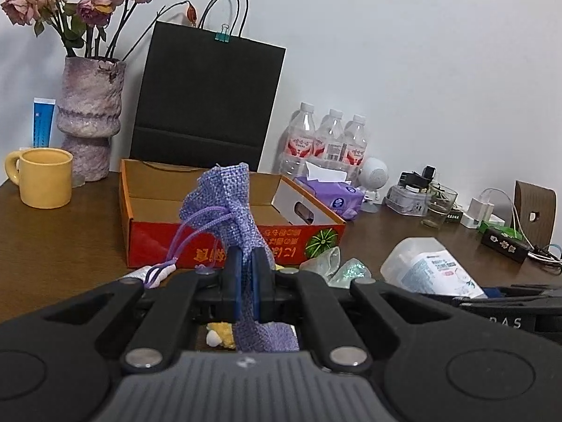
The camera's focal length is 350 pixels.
**If you need the longer item, which of the yellow mug or the black paper bag @ (207, 96) should you not choose?
[A] the black paper bag
[B] the yellow mug**
B

**Would pulling the lilac drawstring pouch toward the yellow mug mean dragging it to the left in the image?
[A] yes
[B] no**
A

**Claim one says the black paper bag @ (207, 96) is the smaller object; claim two says the yellow mug is the smaller object. Which is wrong, claim one or claim two?
[A] claim two
[B] claim one**
B

**To grab the lilac drawstring pouch from the side while staying clear of the yellow mug, approach from its left or right side, camera's view?
[A] left
[B] right**
B

